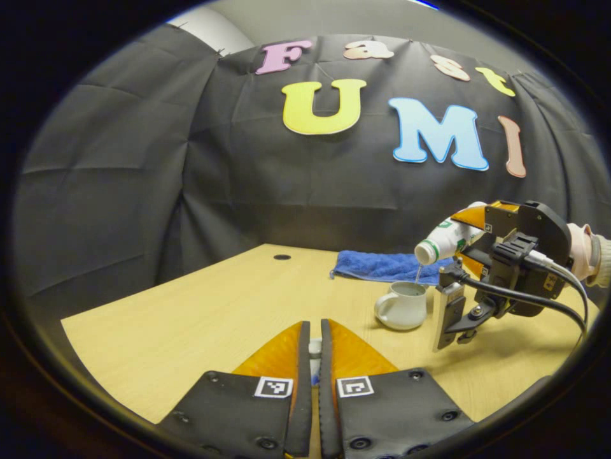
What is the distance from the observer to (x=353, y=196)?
2.389 ft

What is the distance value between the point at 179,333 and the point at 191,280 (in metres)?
0.23

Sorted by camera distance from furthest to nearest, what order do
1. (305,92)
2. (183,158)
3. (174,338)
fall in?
(183,158)
(305,92)
(174,338)

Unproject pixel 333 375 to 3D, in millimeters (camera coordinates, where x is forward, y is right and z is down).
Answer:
(71, 12, 76)

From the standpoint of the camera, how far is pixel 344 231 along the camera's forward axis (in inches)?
30.32

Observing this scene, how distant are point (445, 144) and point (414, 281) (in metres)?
0.58

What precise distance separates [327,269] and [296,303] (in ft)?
0.74

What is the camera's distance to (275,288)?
1.494 feet

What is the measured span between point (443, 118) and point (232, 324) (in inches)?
38.58

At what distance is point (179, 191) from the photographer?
2.709 ft

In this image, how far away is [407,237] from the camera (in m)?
0.70

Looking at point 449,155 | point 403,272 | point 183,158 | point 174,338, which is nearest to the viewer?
point 174,338

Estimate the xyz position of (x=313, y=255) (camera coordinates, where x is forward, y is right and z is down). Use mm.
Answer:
(740, 28, 108)

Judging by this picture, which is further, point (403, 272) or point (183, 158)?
point (183, 158)

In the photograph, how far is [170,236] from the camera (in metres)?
0.80

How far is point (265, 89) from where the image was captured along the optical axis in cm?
74.1

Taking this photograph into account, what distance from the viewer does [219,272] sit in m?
0.53

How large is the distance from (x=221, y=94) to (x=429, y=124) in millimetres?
984

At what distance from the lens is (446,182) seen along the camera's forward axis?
1.984 ft

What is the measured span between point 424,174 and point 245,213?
2.421ft

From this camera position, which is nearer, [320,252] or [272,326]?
[272,326]

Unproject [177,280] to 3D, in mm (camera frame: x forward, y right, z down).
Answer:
(450, -337, 147)

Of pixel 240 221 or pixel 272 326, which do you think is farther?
pixel 240 221
